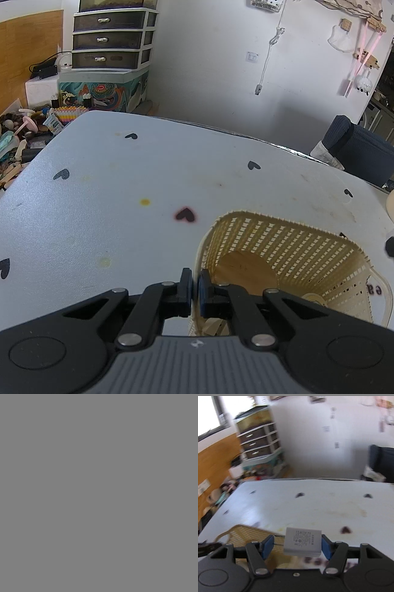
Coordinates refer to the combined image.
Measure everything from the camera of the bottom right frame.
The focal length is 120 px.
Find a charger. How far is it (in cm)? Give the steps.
Pixel: (302, 543)
Opposite edges: (301, 556), (304, 528)
Apparent size = sqrt((304 - 301)^2 + (556 - 528)^2) = 28 px
Physical size ≈ 3.1 cm
Distance = focal length * physical size / apparent size = 120 * 3.1 / 28 = 13.3 cm
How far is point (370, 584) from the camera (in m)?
0.040
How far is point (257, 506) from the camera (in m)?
0.465
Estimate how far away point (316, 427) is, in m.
0.859
